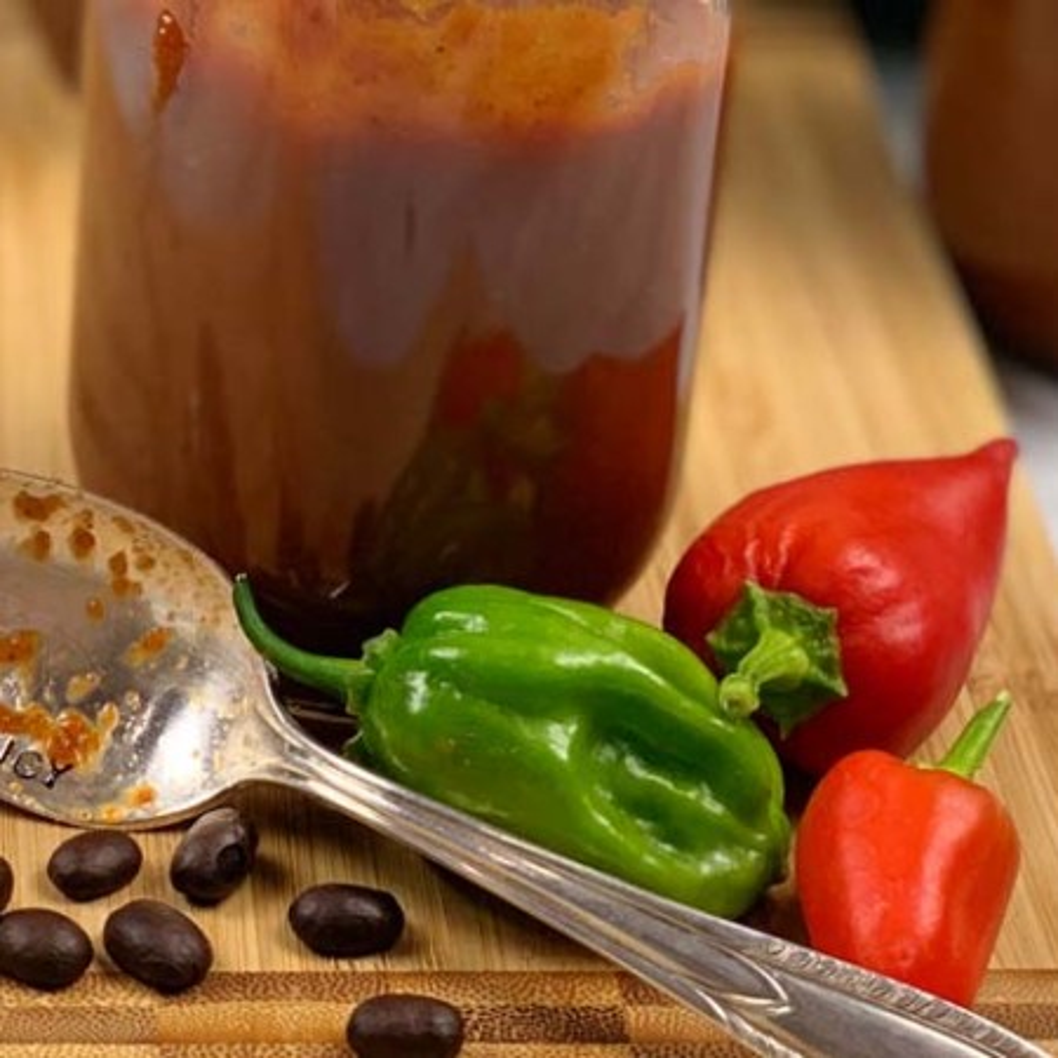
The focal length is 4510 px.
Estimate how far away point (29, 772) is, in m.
0.436
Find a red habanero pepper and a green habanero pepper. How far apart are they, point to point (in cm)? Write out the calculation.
Red habanero pepper: pixel (849, 598), depth ≈ 43.8 cm
Green habanero pepper: pixel (565, 734), depth ≈ 42.1 cm
Offset in the image plane ≈ 3.0 cm
Depth offset = 43.8 − 42.1 = 1.7 cm
Distance = √(offset in the image plane² + depth offset²) = √(3.0² + 1.7²) = 3.4 cm
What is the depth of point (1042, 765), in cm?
46.5
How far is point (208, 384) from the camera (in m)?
0.446
